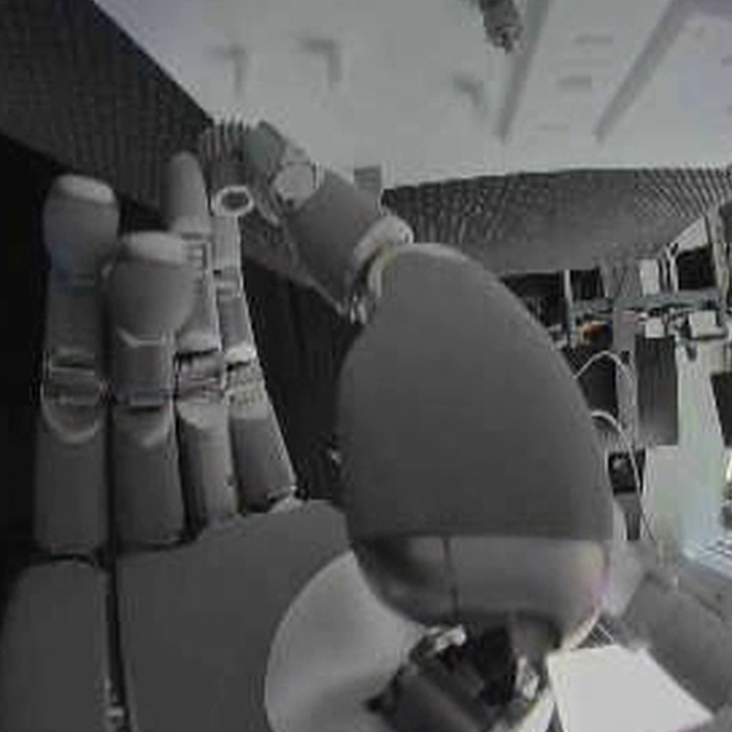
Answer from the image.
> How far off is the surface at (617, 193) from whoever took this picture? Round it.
The camera is 0.28 metres from the surface at (617, 193).
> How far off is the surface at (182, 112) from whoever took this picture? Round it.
The camera is 0.16 metres from the surface at (182, 112).
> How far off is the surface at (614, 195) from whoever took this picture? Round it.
The camera is 0.29 metres from the surface at (614, 195).
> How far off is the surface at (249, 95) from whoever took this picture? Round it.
The camera is 0.16 metres from the surface at (249, 95).
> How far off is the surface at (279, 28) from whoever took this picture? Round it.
The camera is 0.12 metres from the surface at (279, 28).
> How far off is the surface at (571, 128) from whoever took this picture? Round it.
The camera is 0.19 metres from the surface at (571, 128).
